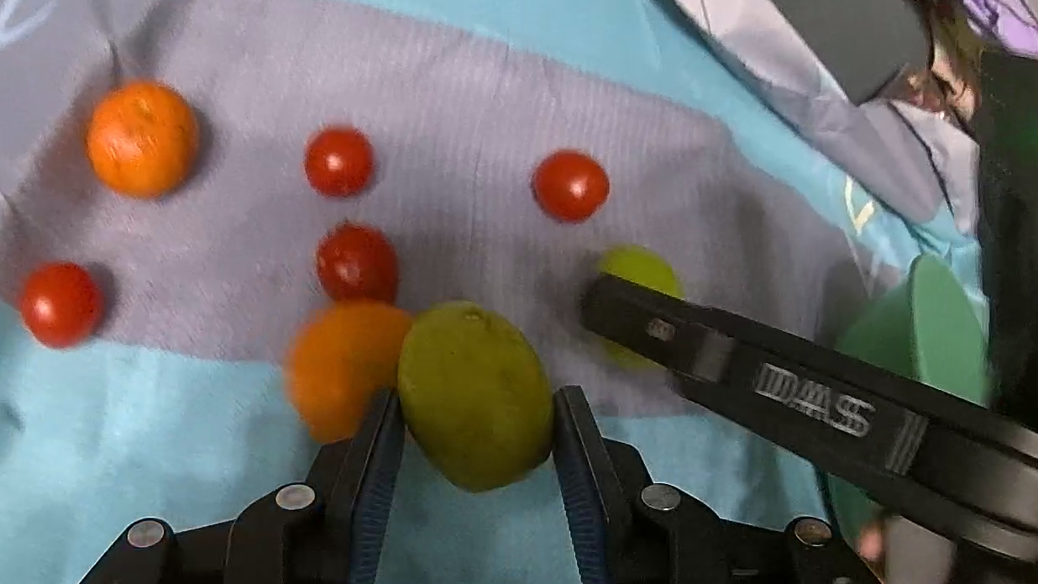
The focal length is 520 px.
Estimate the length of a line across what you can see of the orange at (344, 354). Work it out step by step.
True span ≈ 4.2 cm
Endpoints: (319, 442), (361, 300)
Apparent span = √((361 − 319)² + (442 − 300)²) = 148 px
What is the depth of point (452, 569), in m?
0.145
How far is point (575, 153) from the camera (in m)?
0.218
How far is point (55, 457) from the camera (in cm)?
11.4
